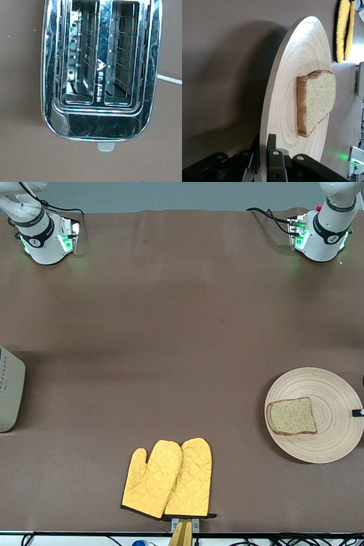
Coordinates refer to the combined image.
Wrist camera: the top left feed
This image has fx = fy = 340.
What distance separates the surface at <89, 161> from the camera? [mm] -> 677 mm
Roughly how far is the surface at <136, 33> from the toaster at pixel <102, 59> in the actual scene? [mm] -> 57 mm
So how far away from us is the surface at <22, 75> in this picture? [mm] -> 625 mm
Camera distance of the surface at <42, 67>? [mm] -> 449 mm
